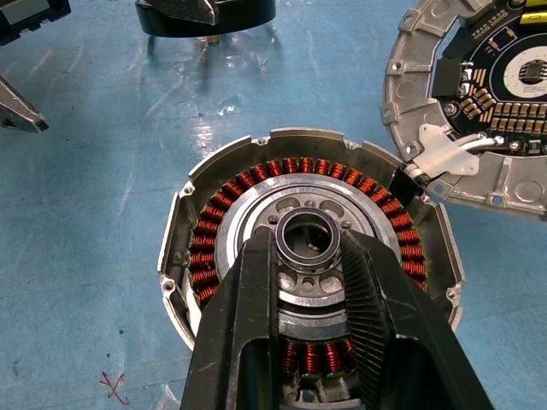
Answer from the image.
Prompt: If you measured straight from the point at [55, 261] to the point at [373, 165] with a ruler, what would you get? Reply in plain English.
Response: 12.6 centimetres or so.

Prompt: Need the closer of the point at [409, 200] and the point at [227, 67] to the camera. Reply in plain English.
Response: The point at [409, 200], it seems.

Prompt: depth check: the point at [210, 233] vs the point at [55, 261], which is farther
Reply in plain English.
Response: It would be the point at [55, 261].

